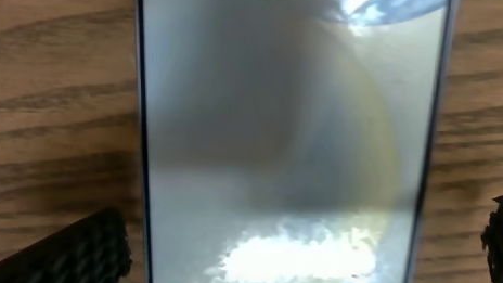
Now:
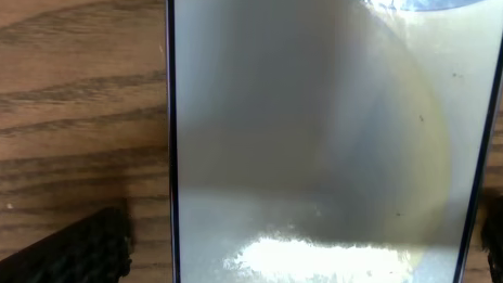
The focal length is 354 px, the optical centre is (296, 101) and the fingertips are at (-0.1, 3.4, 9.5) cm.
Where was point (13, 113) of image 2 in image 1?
out of view
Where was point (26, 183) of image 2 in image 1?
[1, 189]
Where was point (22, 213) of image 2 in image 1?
out of view
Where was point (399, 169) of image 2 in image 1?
[353, 167]
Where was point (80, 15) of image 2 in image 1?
[54, 28]
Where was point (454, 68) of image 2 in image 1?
[399, 76]
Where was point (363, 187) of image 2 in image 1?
[321, 183]
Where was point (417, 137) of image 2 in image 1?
[367, 137]
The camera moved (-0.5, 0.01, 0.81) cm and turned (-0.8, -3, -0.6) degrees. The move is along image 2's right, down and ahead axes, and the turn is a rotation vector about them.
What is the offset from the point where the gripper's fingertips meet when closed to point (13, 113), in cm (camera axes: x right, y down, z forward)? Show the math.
Same point in image 1: out of view, so can't triangulate
Depth by eye ~ 9.0 cm
Right of the camera = (x - centre x) * depth / focal length = (13 - 296) * 9.0 / 354 = -7.2 cm
Down from the camera = (y - centre y) * depth / focal length = (113 - 101) * 9.0 / 354 = 0.3 cm
Offset = (right, down, depth) - fingertips = (-7.2, 0.3, 9.0) - (-0.1, 3.4, 9.5) = (-7.1, -3.1, -0.5) cm
Would closing now pinch that exact spot? no
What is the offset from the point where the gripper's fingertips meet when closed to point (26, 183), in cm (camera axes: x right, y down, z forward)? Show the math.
Same point in image 1: (1, 189)
Lens distortion: small
Without the rotation = (1, 189) rotated by (0.8, 3, 0.6) degrees = (31, 177)
Disparity in y = 177 - 183 = -6 px, too small to triangulate
Depth by eye ~ 9.5 cm
Right of the camera = (x - centre x) * depth / focal length = (26 - 296) * 9.5 / 354 = -7.2 cm
Down from the camera = (y - centre y) * depth / focal length = (183 - 101) * 9.5 / 354 = 2.2 cm
Offset = (right, down, depth) - fingertips = (-7.2, 2.2, 9.5) - (-0.1, 3.4, 9.5) = (-7.1, -1.2, 0.0) cm
Would closing now pinch that exact spot? no
